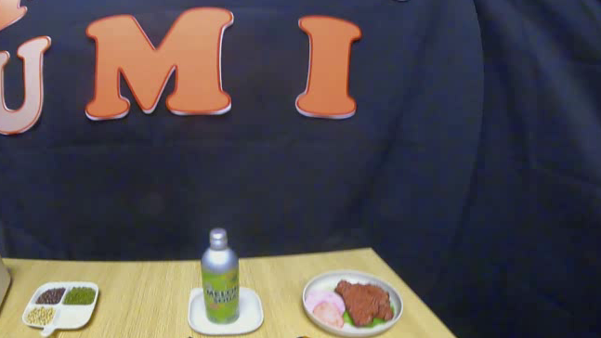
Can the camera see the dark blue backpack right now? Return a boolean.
false
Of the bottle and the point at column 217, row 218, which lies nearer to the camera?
the bottle
